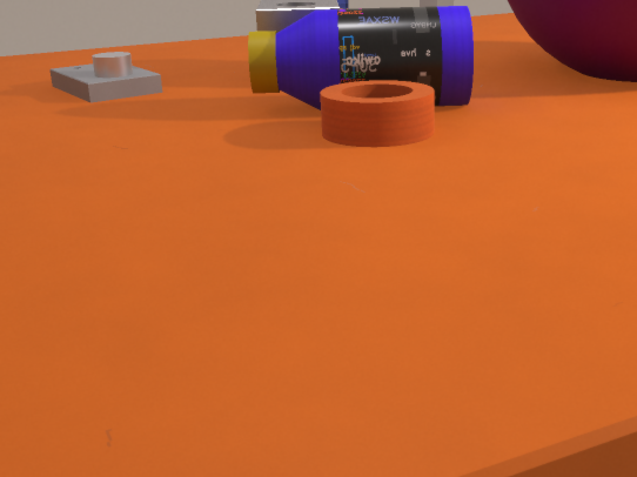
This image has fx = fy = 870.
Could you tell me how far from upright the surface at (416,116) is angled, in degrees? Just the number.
0
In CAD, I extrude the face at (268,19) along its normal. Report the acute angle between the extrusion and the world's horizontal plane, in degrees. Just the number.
0
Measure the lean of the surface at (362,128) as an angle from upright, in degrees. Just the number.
0
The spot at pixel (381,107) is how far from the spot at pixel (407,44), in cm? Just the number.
6
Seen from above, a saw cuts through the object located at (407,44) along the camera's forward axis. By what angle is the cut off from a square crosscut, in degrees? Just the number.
0
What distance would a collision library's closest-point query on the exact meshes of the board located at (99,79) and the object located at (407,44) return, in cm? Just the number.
7
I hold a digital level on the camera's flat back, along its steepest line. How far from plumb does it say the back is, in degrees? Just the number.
20
